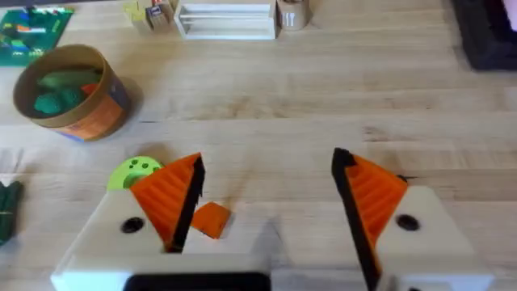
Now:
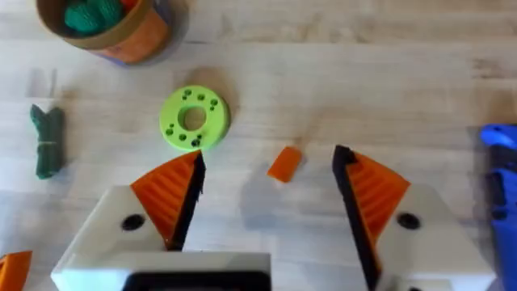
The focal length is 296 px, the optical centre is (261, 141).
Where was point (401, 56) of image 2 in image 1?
[310, 127]
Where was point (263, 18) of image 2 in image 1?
[202, 102]
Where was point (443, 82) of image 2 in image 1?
[343, 144]
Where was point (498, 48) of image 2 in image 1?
[382, 117]
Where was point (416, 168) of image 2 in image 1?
[327, 216]
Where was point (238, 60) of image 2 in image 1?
[180, 134]
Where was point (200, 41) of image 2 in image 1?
[150, 121]
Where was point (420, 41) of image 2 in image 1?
[324, 115]
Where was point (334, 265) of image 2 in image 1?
out of view
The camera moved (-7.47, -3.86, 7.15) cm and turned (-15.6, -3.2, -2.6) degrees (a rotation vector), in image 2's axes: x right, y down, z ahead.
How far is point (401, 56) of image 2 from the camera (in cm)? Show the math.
Match in image 1: (310, 127)
Lens distortion: small
Without the rotation = (310, 127) rotated by (15.6, 3.2, 2.6) degrees = (333, 45)
Disparity in x = 333 - 401 = -68 px
Pixels from centre = 333 - 261 = 72 px
Depth = (focal length × move right - pixels from centre × move ahead) / disparity = (296 × (-7.47) - 72 × 7.15) / (-68) = (-2211.12 - 514.8) / (-68) = -2725.92 / (-68) = 40.1 cm
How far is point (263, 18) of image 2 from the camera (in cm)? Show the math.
Match in image 1: (202, 102)
Lens distortion: small
Without the rotation = (202, 102) rotated by (15.6, 3.2, 2.6) degrees = (219, 13)
Disparity in x = 219 - 263 = -44 px
Pixels from centre = 219 - 261 = -42 px
Depth = (focal length × move right - pixels from centre × move ahead) / disparity = (296 × (-7.47) - (-42) × 7.15) / (-44) = (-2211.12 - (-300.3)) / (-44) = -1910.82 / (-44) = 43.4 cm
